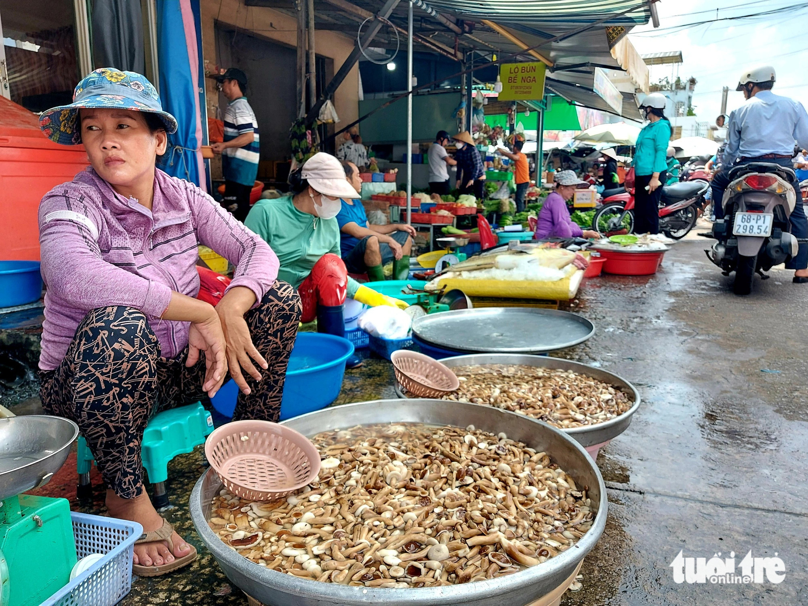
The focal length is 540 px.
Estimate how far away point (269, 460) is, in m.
1.503
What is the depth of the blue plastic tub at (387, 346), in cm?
311.9
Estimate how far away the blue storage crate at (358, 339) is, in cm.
326.6
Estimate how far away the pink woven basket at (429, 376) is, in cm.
221.1
